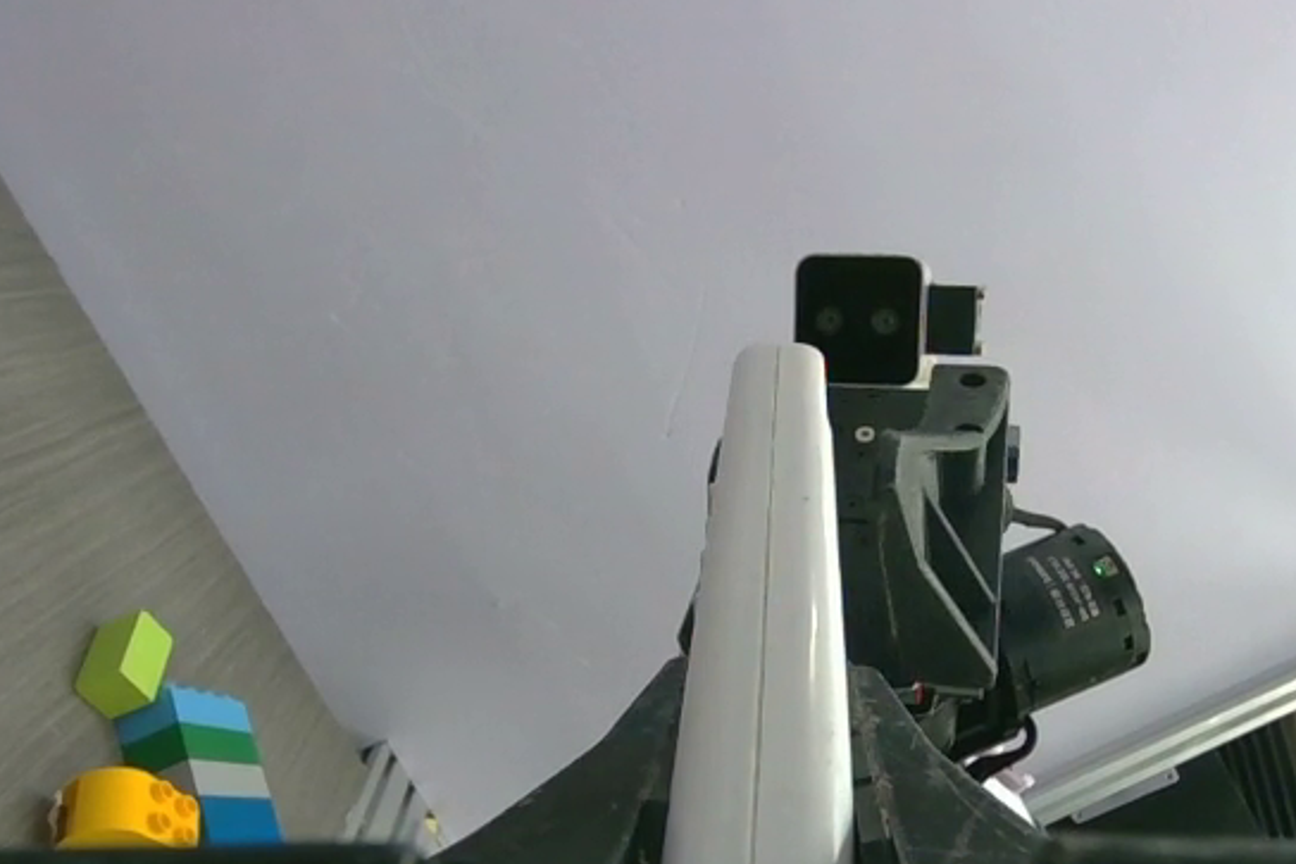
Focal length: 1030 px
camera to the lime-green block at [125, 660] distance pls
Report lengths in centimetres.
Approximately 50.3 centimetres.
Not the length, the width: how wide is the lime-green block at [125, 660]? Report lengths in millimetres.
Approximately 40 millimetres.
